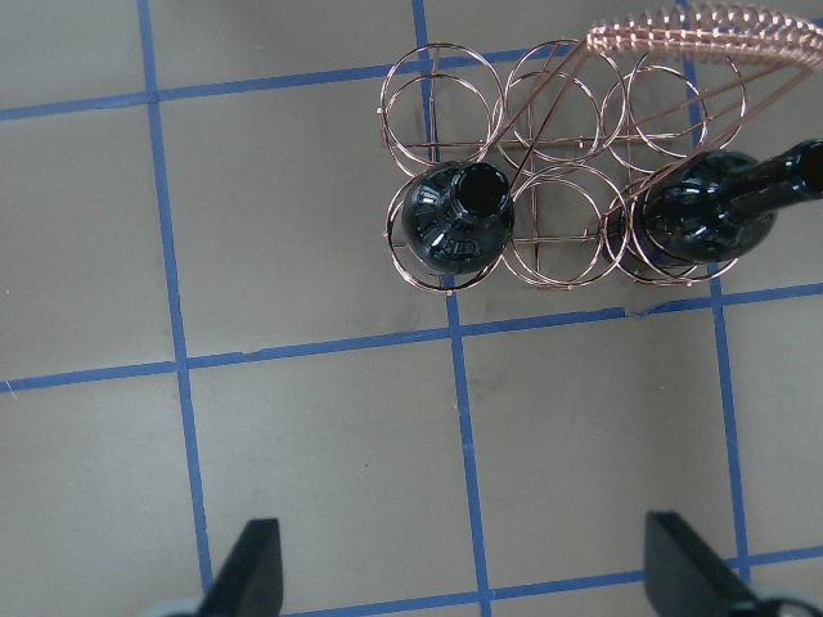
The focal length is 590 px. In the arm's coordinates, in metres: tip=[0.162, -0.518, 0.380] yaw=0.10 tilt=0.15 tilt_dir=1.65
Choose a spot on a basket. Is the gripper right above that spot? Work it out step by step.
Basket: pixel (566, 116)
Going straight down, the gripper lands at: (428, 399)
Error right in the image ≈ 0.124 m
Error up in the image ≈ 0.249 m
Image right, in the arm's axes = (cos(yaw), sin(yaw)) = (cos(0.10), sin(0.10)) = (0.995, 0.100)
Image up, in the arm's axes = (-sin(yaw), cos(yaw)) = (-0.100, 0.995)
Move = error right * image right + error up * image up = 0.124 * (0.995, 0.100) + 0.249 * (-0.100, 0.995) = (0.098, 0.260) m
Goal = tip + move = (0.162, -0.518) + (0.098, 0.260) = (0.260, -0.258) m
Length of the move = sqrt(0.098^2 + 0.260^2) = 0.278 m
Lined up (within 0.02 m)? 0.278 >= 0.02, so no
